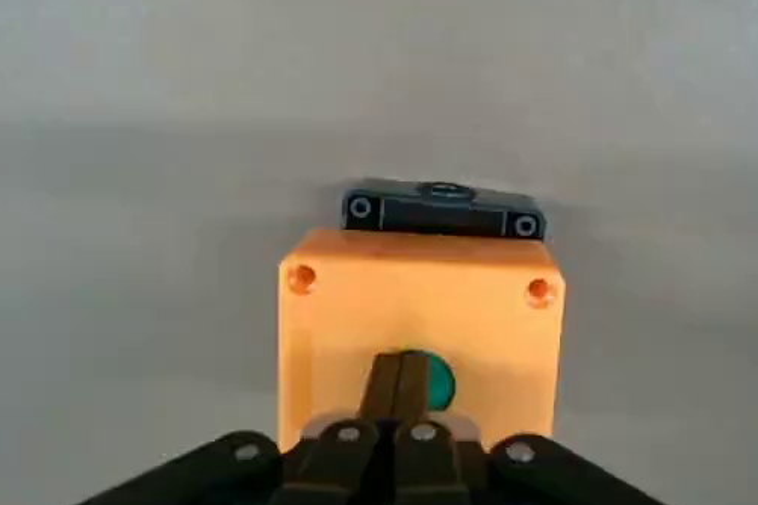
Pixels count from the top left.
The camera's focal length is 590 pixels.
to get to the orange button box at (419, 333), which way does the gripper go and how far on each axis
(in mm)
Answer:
4 right; 13 up; 5 forward
